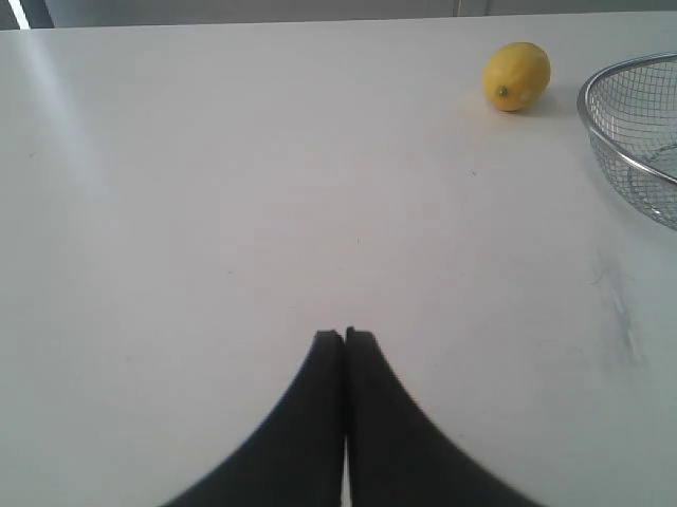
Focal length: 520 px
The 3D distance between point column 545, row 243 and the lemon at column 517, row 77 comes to 17.9 cm.
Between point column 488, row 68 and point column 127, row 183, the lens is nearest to point column 127, row 183.
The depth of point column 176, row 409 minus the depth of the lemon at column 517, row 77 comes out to -20.1 cm.
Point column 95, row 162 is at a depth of 43.2 cm.
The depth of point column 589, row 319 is 29.9 cm.
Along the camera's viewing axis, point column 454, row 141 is 45.5 cm out.
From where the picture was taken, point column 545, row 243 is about 35.0 cm away.
